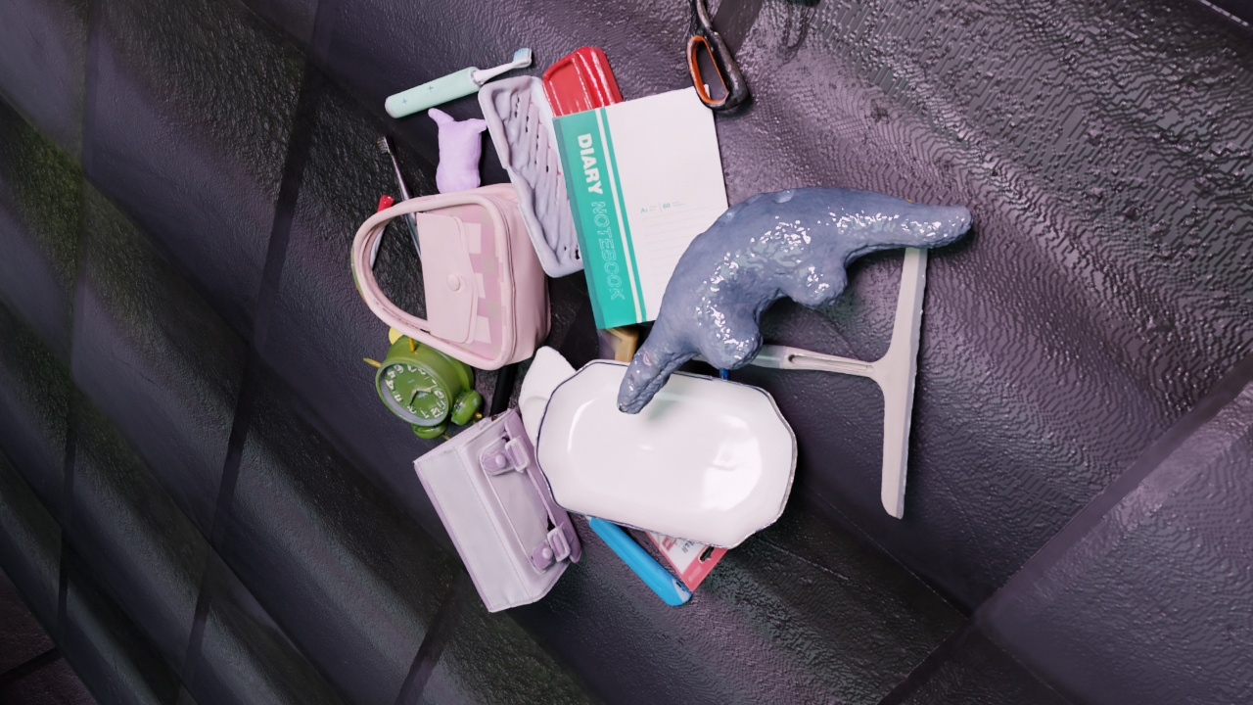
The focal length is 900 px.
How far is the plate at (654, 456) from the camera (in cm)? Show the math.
Opposite edges: (529, 432), (791, 486)
True size across the view: about 26.6 cm
Size in pixels = sqrt((791 - 529)^2 + (486 - 432)^2) = 268 px
Depth = focal length * true size / size in pixels = 900 * 26.6 / 268 = 89.3 cm
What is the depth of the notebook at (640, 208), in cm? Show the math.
Opposite edges: (609, 105), (654, 321)
True size across the view: about 21.0 cm
Size in pixels = sqrt((654 - 609)^2 + (321 - 105)^2) = 221 px
Depth = focal length * true size / size in pixels = 900 * 21.0 / 221 = 85.5 cm
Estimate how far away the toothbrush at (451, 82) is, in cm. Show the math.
Opposite edges: (386, 110), (532, 58)
True size across the view: about 17.0 cm
Size in pixels = sqrt((532 - 386)^2 + (110 - 58)^2) = 155 px
Depth = focal length * true size / size in pixels = 900 * 17.0 / 155 = 98.7 cm
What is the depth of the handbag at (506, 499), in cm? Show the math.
Opposite edges: (460, 432), (546, 595)
True size across the view: about 21.4 cm
Size in pixels = sqrt((546 - 460)^2 + (595 - 432)^2) = 184 px
Depth = focal length * true size / size in pixels = 900 * 21.4 / 184 = 104.7 cm
